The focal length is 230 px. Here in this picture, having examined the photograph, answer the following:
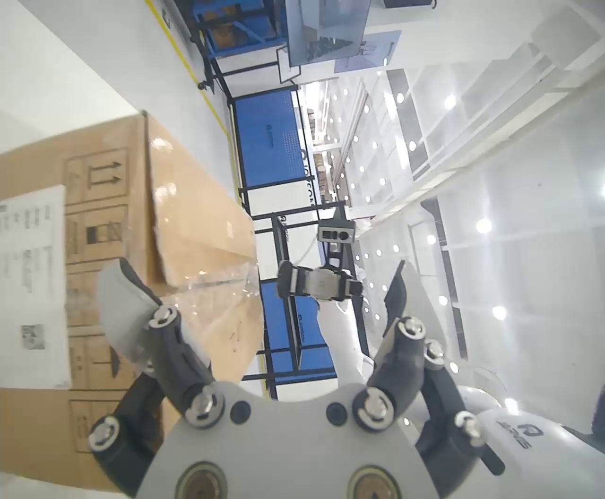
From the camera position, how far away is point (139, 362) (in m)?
0.08

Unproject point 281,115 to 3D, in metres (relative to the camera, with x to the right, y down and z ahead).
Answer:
(-0.117, -2.106, 3.403)

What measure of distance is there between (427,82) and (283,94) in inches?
110.39

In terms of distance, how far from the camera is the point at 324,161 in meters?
5.43

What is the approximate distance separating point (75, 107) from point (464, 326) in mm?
5887

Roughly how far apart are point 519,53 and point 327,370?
17.652 feet

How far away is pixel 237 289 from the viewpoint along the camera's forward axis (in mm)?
314

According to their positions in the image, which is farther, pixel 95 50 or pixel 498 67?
pixel 498 67

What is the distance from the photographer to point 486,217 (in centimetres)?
452.3

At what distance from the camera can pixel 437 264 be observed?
5.11m

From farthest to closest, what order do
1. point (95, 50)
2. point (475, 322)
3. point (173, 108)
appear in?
point (475, 322), point (173, 108), point (95, 50)

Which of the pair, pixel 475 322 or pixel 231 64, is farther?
pixel 475 322

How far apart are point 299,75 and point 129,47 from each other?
2.10 m

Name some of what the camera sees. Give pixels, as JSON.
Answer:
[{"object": "white paper label", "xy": [31, 283]}]

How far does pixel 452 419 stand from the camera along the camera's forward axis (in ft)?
0.21

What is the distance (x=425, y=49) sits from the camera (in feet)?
9.65

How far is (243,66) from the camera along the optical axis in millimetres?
2831

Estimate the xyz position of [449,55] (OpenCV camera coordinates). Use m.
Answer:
(2.374, -2.920, 3.075)
